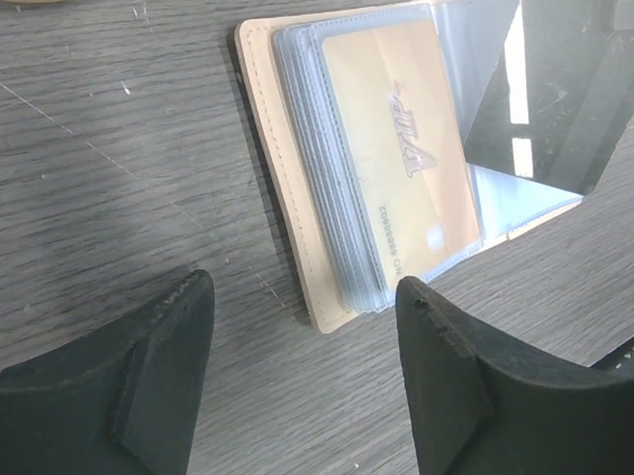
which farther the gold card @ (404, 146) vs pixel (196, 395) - the gold card @ (404, 146)
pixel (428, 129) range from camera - 17.2 centimetres
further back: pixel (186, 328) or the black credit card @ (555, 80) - the black credit card @ (555, 80)
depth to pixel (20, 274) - 12.7 centimetres
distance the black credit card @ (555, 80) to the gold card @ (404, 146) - 6.2 centimetres
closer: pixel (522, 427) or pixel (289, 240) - pixel (522, 427)
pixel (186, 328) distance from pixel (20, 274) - 5.1 centimetres
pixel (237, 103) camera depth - 15.3 centimetres
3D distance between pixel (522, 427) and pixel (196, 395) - 8.6 centimetres
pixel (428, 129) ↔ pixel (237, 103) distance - 6.8 centimetres
